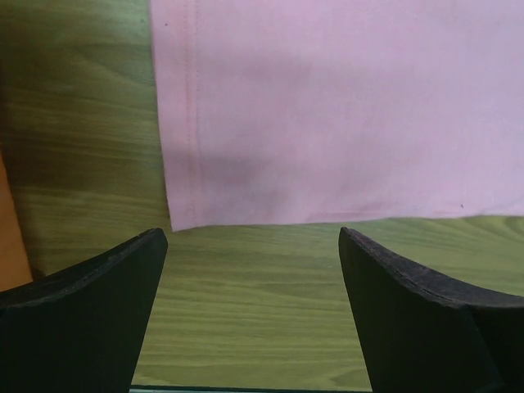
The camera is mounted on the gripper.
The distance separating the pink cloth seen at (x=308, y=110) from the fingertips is 8.5 cm.
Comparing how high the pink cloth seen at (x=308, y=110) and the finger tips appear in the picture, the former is higher.
